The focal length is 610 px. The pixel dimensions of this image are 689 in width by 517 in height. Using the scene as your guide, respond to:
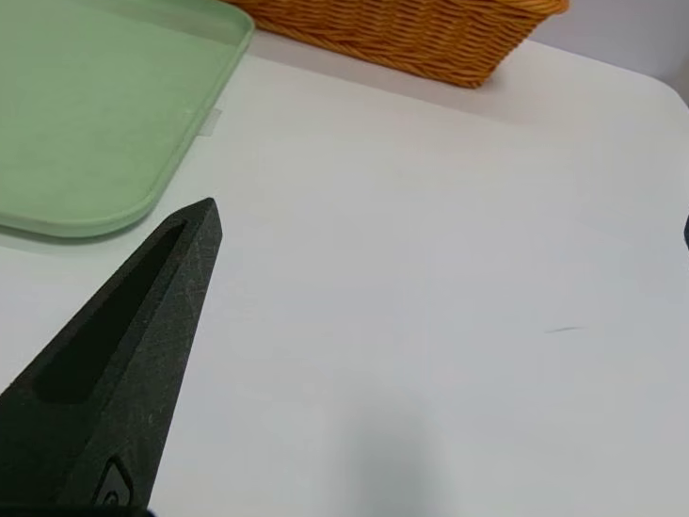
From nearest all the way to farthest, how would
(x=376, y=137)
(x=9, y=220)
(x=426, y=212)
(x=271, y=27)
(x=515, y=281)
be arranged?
(x=9, y=220)
(x=515, y=281)
(x=426, y=212)
(x=376, y=137)
(x=271, y=27)

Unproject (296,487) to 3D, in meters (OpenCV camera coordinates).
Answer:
(-0.015, 0.074, 0.200)

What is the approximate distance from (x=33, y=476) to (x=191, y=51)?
0.377m

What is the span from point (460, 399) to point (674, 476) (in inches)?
3.57

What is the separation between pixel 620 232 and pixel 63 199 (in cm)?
30.4

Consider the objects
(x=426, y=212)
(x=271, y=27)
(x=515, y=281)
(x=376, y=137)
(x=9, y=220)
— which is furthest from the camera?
(x=271, y=27)

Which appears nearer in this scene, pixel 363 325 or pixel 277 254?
pixel 363 325

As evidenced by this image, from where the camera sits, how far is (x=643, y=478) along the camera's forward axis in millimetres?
229

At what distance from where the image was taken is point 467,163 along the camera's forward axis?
381 mm

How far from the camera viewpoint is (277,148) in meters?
0.346

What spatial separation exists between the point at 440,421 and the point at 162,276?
15.9 centimetres

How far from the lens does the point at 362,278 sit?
28.1cm

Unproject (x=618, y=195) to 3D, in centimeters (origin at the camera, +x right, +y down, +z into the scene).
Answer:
(18.6, -4.3, 39.7)

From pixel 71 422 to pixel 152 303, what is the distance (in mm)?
23

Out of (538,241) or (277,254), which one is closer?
(277,254)

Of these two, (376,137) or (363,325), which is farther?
(376,137)

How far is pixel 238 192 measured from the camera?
12.13 inches

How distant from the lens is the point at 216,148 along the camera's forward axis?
1.091 feet

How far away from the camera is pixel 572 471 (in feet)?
0.739

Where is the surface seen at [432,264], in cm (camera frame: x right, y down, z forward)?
(4.4, 0.3, 29.9)

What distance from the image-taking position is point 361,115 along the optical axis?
39.7 centimetres

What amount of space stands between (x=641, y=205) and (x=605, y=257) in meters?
0.083

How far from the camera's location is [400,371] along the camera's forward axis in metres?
0.244
